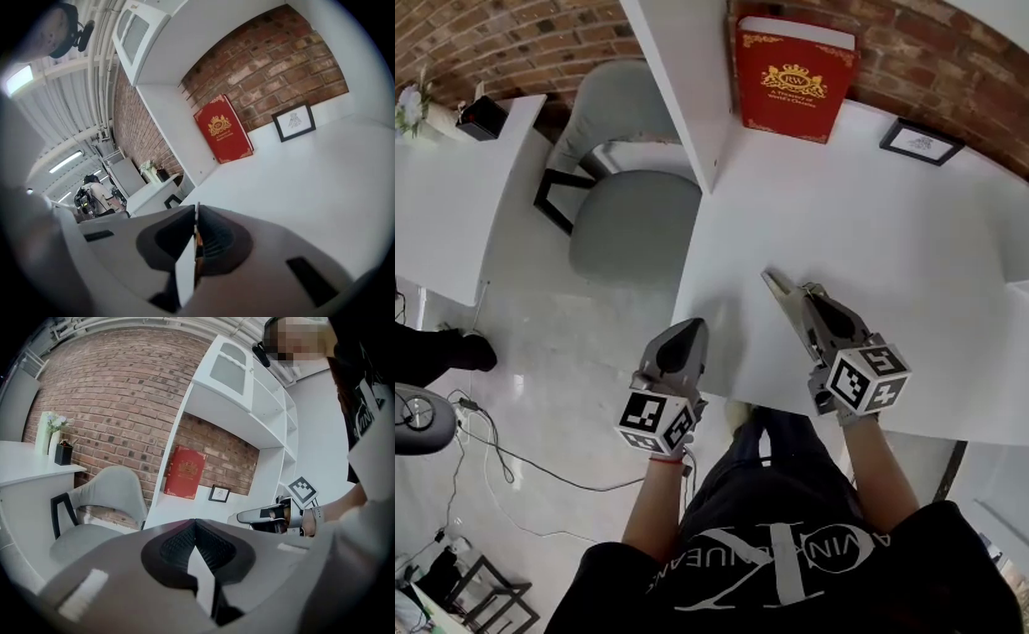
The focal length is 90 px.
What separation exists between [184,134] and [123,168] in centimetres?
211.2

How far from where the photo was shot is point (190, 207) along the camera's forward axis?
0.102 meters

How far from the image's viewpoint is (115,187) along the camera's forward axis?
2.050 metres

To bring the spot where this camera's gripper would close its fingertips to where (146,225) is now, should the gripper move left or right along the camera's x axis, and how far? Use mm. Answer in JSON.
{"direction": "left", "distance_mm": 32}

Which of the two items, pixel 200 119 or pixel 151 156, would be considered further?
pixel 151 156

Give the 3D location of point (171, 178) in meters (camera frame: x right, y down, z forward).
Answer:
(-0.276, 0.189, 0.921)

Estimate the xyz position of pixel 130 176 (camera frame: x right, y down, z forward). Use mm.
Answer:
(-1516, 384, 1779)

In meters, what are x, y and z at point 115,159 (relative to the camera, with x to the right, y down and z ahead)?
(-2.394, 0.000, 2.134)

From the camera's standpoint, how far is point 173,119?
377mm

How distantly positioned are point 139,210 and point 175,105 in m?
0.797

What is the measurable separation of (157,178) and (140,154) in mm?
748

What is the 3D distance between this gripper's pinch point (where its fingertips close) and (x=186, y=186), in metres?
0.754

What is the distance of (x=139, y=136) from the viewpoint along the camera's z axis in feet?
3.933

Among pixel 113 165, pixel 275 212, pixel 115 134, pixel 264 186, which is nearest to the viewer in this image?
pixel 275 212

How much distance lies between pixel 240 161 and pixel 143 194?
1.108 m

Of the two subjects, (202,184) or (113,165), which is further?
(113,165)

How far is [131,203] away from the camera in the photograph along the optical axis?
0.888 meters

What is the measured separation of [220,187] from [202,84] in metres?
0.535

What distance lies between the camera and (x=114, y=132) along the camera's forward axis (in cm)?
221.7

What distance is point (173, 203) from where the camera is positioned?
777 mm

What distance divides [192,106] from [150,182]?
162.4cm

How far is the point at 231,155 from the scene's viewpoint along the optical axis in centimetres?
40.8

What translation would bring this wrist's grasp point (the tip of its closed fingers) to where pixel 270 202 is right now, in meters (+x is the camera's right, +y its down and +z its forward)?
(0.143, 0.029, 0.037)

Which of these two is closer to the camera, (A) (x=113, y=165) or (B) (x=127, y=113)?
(B) (x=127, y=113)

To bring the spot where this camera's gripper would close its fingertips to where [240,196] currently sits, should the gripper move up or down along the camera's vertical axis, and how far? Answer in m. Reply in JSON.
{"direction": "down", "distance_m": 0.036}

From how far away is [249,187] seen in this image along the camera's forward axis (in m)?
0.212

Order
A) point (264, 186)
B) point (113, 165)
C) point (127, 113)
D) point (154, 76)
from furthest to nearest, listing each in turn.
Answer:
point (113, 165)
point (127, 113)
point (154, 76)
point (264, 186)
